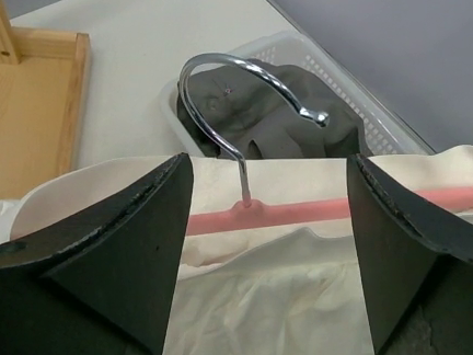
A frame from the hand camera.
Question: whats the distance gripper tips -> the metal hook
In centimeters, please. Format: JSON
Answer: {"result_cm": 37.6}

